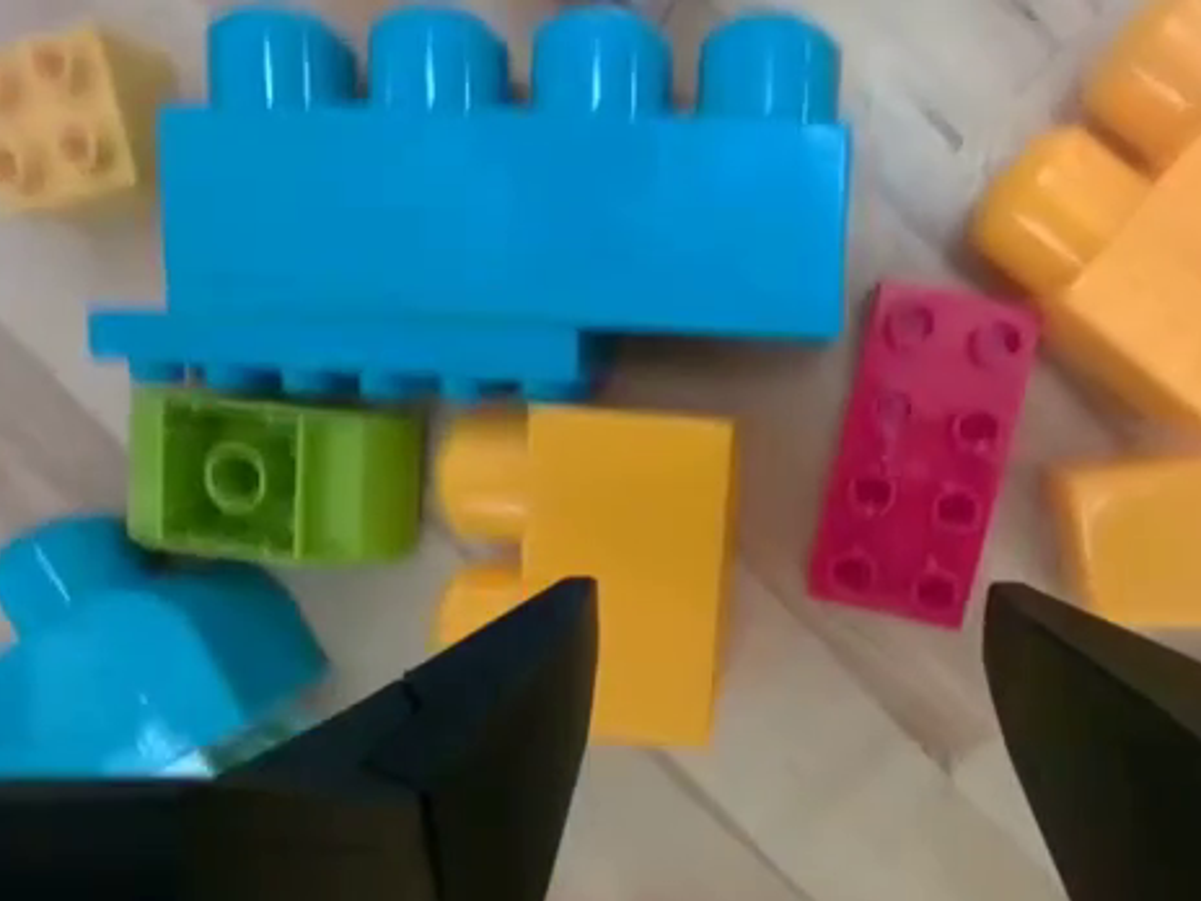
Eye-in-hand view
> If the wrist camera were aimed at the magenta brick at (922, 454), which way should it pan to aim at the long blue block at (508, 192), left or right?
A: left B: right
A
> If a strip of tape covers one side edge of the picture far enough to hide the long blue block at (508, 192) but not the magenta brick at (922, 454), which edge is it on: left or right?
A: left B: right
A
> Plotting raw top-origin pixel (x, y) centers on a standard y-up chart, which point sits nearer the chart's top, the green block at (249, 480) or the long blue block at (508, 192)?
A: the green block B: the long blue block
A
